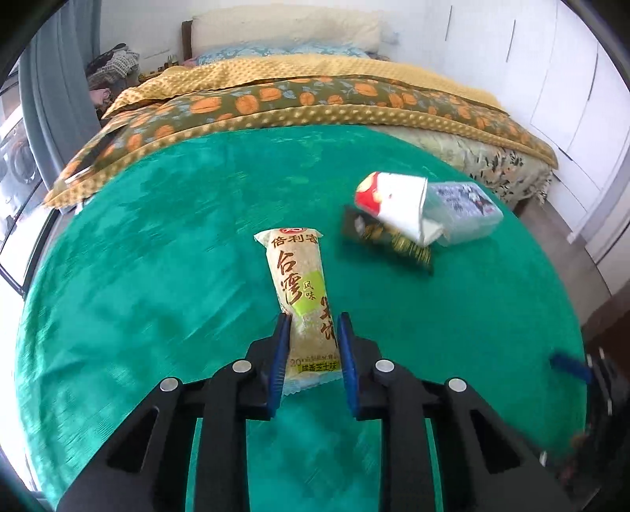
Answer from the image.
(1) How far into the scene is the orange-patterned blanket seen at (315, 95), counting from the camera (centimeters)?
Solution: 34.0
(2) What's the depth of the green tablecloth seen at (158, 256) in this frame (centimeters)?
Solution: 17.0
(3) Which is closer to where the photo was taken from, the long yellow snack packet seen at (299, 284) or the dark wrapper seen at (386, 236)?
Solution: long yellow snack packet
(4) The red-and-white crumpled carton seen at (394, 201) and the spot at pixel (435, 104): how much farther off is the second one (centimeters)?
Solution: 24.8
